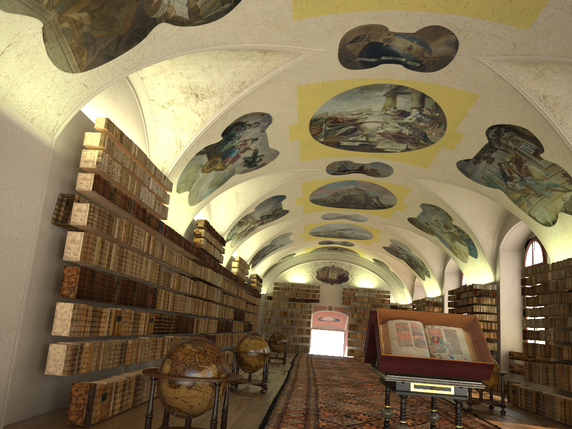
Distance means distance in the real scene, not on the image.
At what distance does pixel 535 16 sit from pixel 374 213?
51.8 ft

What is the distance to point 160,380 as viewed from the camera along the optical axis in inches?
239

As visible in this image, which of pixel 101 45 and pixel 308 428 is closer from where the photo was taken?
pixel 101 45

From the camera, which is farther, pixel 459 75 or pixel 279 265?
pixel 279 265

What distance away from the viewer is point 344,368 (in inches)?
897

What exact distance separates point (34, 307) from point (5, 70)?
136 inches

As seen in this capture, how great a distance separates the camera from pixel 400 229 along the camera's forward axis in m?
25.5

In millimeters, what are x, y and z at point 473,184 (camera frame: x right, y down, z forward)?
(6037, -1278, 15907)

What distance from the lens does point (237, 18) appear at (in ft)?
28.3

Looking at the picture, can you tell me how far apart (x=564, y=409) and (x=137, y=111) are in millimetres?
11613

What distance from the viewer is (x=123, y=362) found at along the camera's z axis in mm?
9529

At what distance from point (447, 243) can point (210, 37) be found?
53.9 feet

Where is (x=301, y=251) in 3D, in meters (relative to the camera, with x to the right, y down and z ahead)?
(1.11, 1.97, 35.77)

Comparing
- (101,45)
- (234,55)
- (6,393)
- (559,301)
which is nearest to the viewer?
(6,393)

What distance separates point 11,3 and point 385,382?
6506mm

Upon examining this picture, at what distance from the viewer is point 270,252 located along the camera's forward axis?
30592mm

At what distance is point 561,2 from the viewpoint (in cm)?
804

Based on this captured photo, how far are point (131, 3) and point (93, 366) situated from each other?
18.7 ft

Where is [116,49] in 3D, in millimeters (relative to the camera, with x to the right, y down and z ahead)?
(-2618, -2702, 7648)

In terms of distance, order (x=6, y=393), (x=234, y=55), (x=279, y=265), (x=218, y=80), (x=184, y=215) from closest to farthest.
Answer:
(x=6, y=393) → (x=234, y=55) → (x=218, y=80) → (x=184, y=215) → (x=279, y=265)

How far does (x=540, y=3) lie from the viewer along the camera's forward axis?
8.22 metres

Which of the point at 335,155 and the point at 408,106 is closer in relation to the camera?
the point at 408,106

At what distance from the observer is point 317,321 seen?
37.9 m
